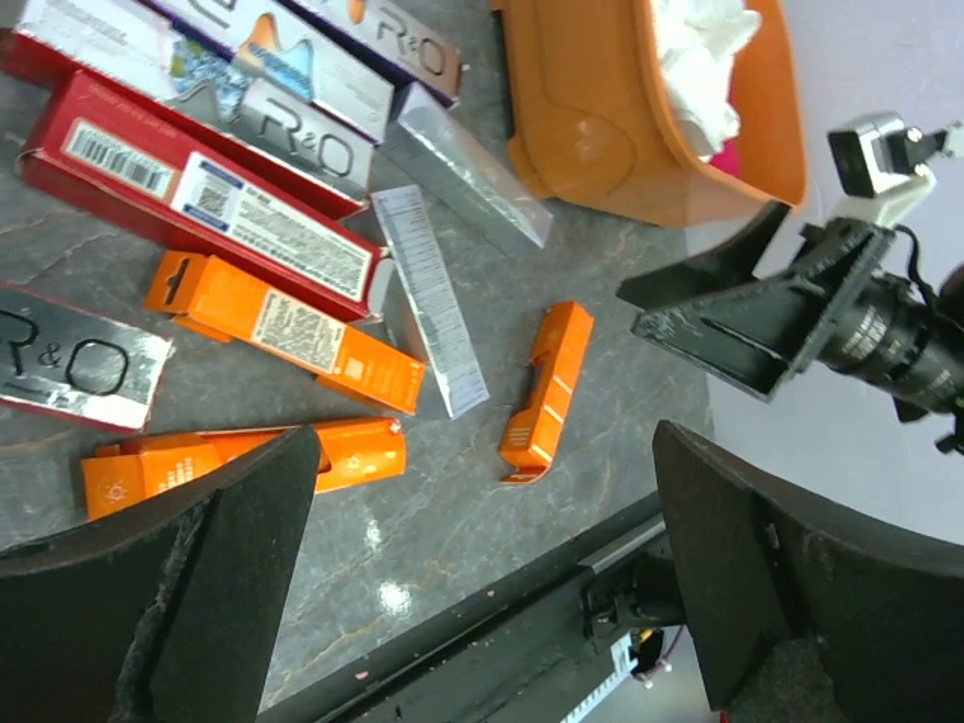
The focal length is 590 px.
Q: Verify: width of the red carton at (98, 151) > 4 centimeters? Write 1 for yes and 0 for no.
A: 1
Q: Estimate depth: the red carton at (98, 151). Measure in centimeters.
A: 27.7 centimeters.
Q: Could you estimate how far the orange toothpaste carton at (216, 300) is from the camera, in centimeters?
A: 31.8 centimeters.
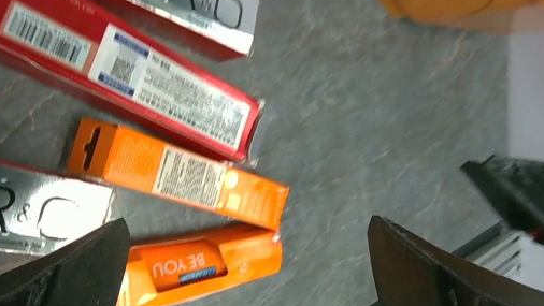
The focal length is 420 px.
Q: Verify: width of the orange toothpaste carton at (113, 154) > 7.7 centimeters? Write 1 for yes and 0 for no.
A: 0
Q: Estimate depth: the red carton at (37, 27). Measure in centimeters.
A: 23.0 centimeters.
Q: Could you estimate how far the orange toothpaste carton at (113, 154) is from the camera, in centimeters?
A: 27.0 centimeters.
